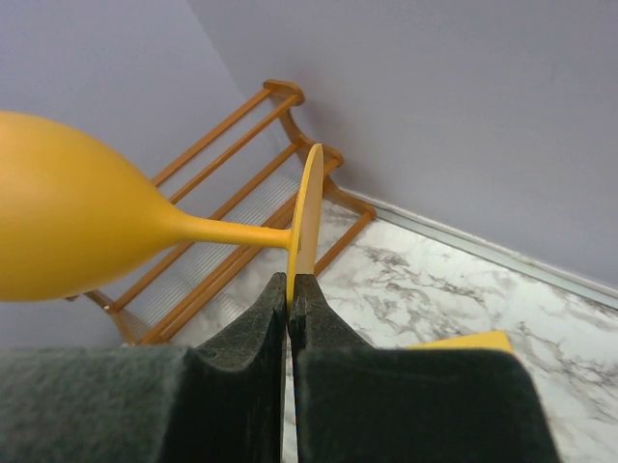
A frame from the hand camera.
Prompt: closer one? the spot at (583, 401) / the spot at (49, 284)
Format: JSON
Response: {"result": "spot at (49, 284)"}

Prompt: Is the spot at (228, 290) less than 43 cm from the camera? Format: JSON
Response: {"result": false}

Prompt: Compute the depth of the bowl at (68, 222) in camera coordinates. Measure in cm. Format: JSON
Response: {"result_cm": 13.3}

Prompt: Tell me how far into the scene the spot at (38, 272) sits, measured from the camera. Measure in cm. Format: JSON
Response: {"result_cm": 13.8}

Prompt: what is distance of the spot at (352, 236) to the camera
Measure in cm. Format: JSON
Response: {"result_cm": 77.9}

Prompt: Please compute the straight-line distance between the spot at (266, 97) and the bowl at (68, 222). Measure in cm. Format: JSON
Response: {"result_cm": 64.7}

Prompt: Distance of the spot at (266, 97) from the lens? Measure in cm. Format: JSON
Response: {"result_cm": 72.8}

